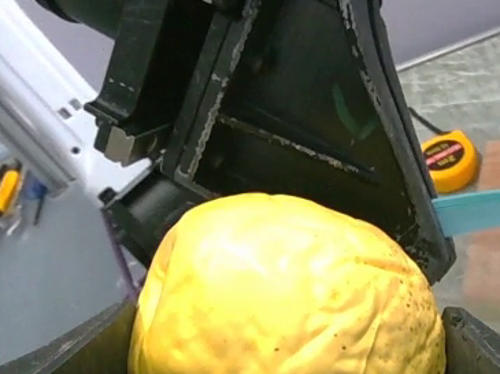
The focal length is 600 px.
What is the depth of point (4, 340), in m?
0.635
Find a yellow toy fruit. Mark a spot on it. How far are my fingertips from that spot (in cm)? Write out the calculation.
Where the fingertips would meet: at (289, 320), depth: about 14.9 cm
Yellow toy fruit: at (289, 337), depth: about 11.5 cm
Forward = object depth - fingertip depth = 11.5 - 14.9 = -3.4 cm
Right of the fingertips: about 0.1 cm
Down from the fingertips: about -0.1 cm
Total distance = sqrt(forward^2 + right^2 + down^2) = sqrt((-3.4)^2 + 0.1^2 + (-0.1)^2) = 3.4 cm
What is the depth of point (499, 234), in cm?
46.5
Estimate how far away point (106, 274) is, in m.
0.638
